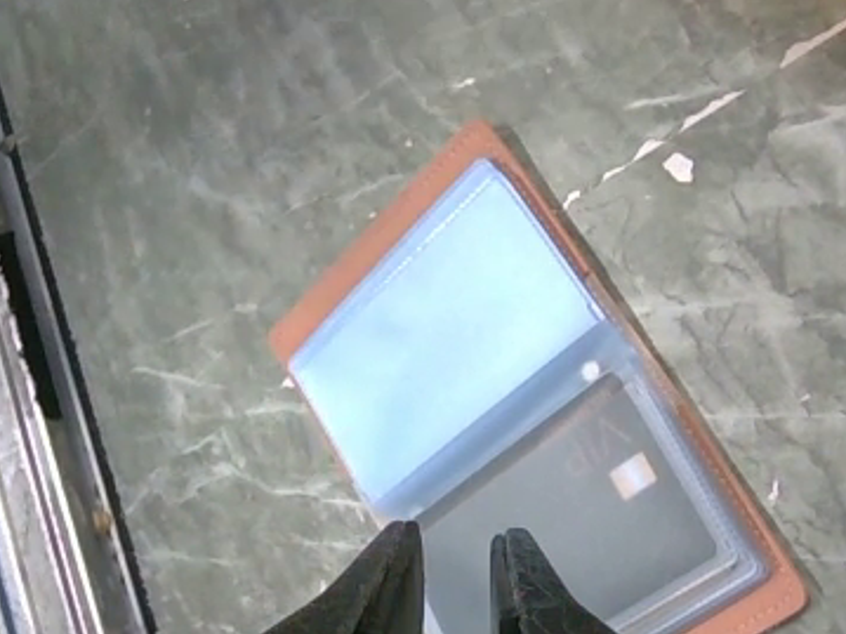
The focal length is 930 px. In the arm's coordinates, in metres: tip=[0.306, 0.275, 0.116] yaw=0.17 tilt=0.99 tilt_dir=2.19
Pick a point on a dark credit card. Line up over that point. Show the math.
Dark credit card: pixel (628, 519)
Where the gripper would land: (687, 490)
Offset right in the picture: about -0.016 m
Offset up in the picture: about -0.008 m
Picture right, in the arm's axes = (cos(yaw), sin(yaw)) = (cos(0.17), sin(0.17)) = (0.986, 0.169)
Picture up, in the arm's axes = (-sin(yaw), cos(yaw)) = (-0.169, 0.986)
Move = offset right * picture right + offset up * picture up = -0.016 * (0.986, 0.169) + (-0.008) * (-0.169, 0.986) = (-0.014, -0.011) m
New position = tip + move = (0.306, 0.275) + (-0.014, -0.011) = (0.292, 0.264) m
Length of the move = sqrt((-0.014)^2 + (-0.011)^2) = 0.018 m
Already lined up (within 0.02 m)? 0.018 < 0.02, so yes
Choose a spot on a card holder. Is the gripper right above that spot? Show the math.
Card holder: pixel (427, 331)
Where the gripper would land: (687, 490)
Offset right in the picture: about -0.079 m
Offset up in the picture: about 0.042 m
Picture right, in the arm's axes = (cos(yaw), sin(yaw)) = (cos(0.17), sin(0.17)) = (0.986, 0.169)
Picture up, in the arm's axes = (-sin(yaw), cos(yaw)) = (-0.169, 0.986)
Move = offset right * picture right + offset up * picture up = -0.079 * (0.986, 0.169) + 0.042 * (-0.169, 0.986) = (-0.085, 0.028) m
New position = tip + move = (0.306, 0.275) + (-0.085, 0.028) = (0.221, 0.303) m
Length of the move = sqrt((-0.085)^2 + 0.028^2) = 0.089 m
Lined up (within 0.02 m)? 0.089 >= 0.02, so no
